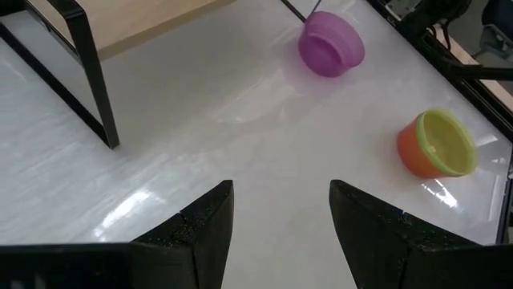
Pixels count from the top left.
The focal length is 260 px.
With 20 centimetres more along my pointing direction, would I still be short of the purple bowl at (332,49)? Yes
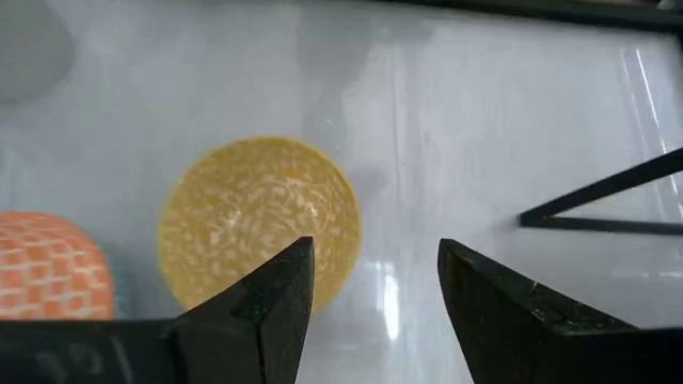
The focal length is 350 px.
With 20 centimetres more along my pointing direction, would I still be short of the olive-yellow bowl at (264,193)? No
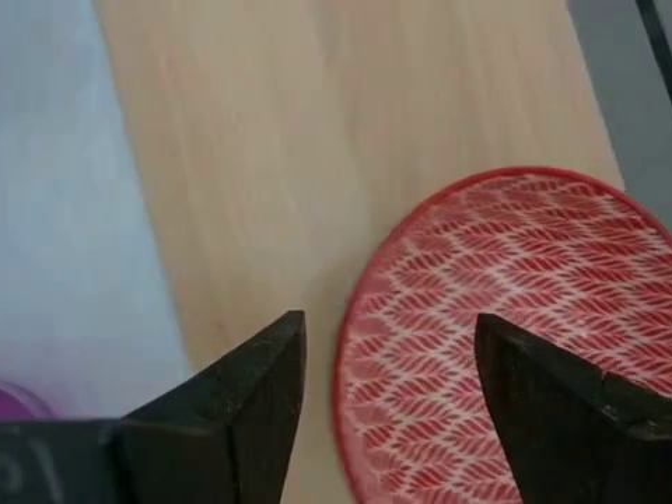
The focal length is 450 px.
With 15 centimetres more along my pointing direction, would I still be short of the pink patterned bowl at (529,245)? No
